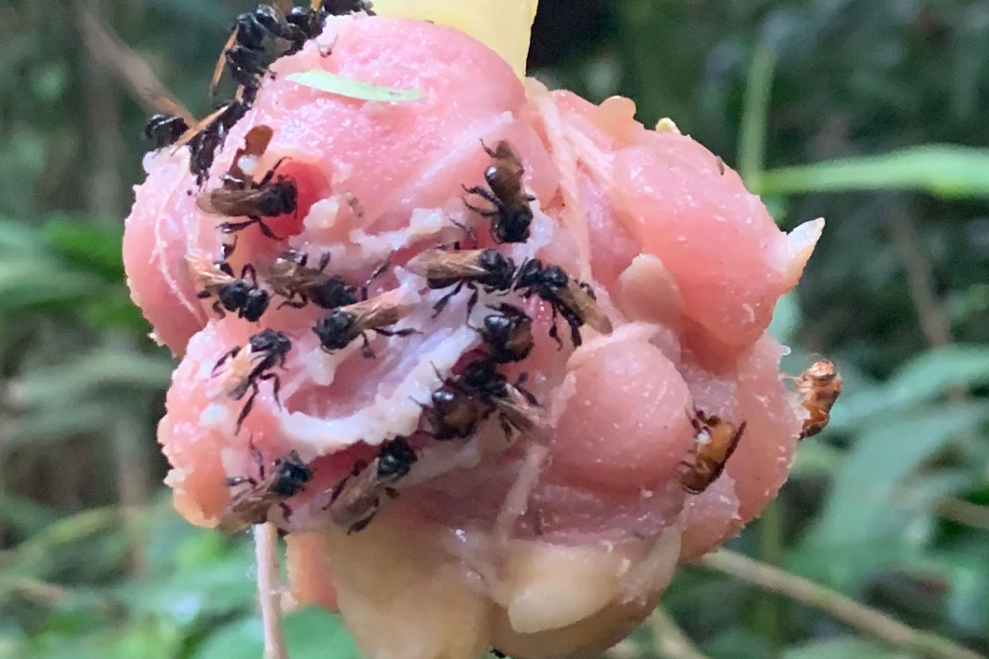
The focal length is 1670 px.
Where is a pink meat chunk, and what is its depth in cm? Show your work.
Location: (408, 206)
Endpoints: (129, 226), (801, 410)
Span in pixels = √((801 - 129)² + (410 - 226)²) = 697 px
Physical span ≈ 6.4 cm
Distance from the camera = focal length · physical span / span in pixels = 1670 · 6.4 / 697 = 15.3 cm
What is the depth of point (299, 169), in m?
0.151
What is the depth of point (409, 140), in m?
0.152
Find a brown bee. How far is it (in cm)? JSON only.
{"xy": [312, 282], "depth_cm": 14.8}
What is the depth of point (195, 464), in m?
0.154
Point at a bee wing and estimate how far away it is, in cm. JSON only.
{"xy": [446, 263], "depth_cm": 14.6}
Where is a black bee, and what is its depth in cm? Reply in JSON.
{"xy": [465, 272], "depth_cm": 14.5}
